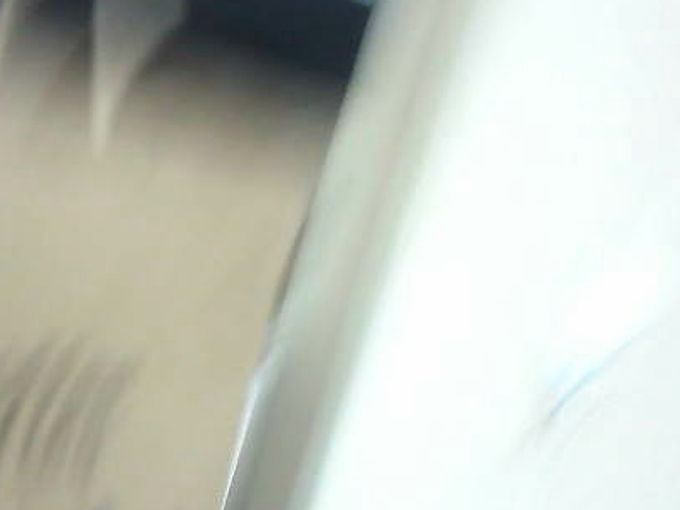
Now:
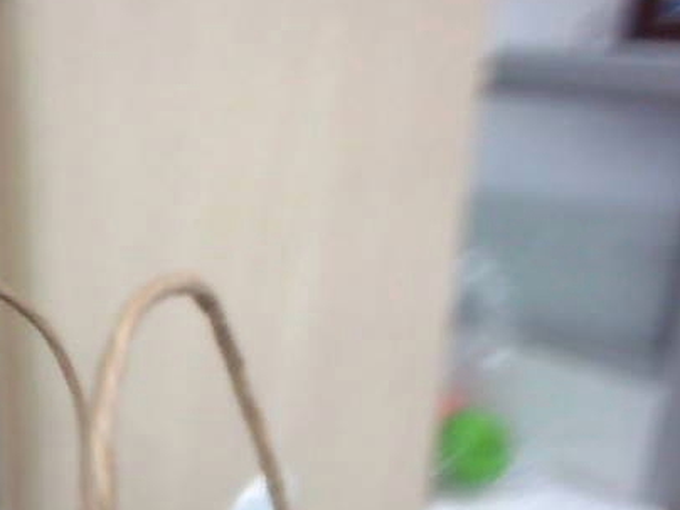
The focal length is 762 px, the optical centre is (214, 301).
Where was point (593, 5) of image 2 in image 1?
out of view
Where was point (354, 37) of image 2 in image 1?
out of view
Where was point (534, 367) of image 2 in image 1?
out of view
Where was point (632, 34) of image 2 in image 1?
out of view
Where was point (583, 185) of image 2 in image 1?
out of view
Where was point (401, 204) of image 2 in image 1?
out of view
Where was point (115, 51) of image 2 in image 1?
out of view
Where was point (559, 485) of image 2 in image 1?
out of view
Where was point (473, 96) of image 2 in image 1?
out of view
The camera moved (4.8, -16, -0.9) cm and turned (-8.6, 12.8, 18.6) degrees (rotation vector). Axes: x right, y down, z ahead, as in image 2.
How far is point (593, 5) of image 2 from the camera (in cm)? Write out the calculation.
In image 1: out of view, so can't triangulate
Estimated depth ≈ 168.4 cm
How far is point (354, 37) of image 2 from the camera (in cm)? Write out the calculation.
In image 1: out of view, so can't triangulate
Estimated depth ≈ 28.5 cm
